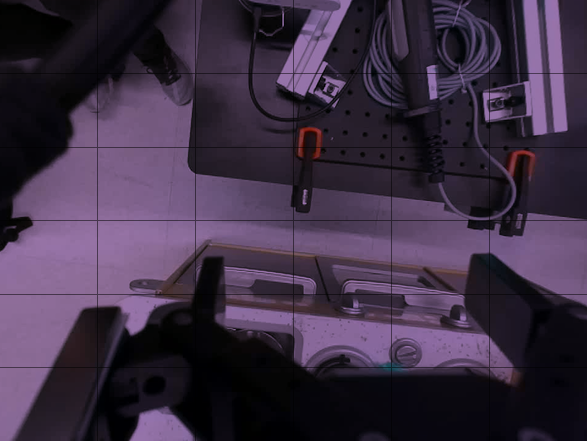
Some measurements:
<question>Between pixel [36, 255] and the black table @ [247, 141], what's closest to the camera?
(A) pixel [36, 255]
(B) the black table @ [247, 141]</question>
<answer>B</answer>
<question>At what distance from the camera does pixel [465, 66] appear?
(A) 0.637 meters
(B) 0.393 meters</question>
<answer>A</answer>
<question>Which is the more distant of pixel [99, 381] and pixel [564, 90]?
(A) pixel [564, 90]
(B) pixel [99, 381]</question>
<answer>A</answer>
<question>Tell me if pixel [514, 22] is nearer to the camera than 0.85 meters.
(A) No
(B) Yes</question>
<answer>B</answer>
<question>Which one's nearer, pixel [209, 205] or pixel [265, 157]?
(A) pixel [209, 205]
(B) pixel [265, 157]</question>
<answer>B</answer>
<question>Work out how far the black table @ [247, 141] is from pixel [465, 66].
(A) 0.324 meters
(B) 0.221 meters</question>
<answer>A</answer>
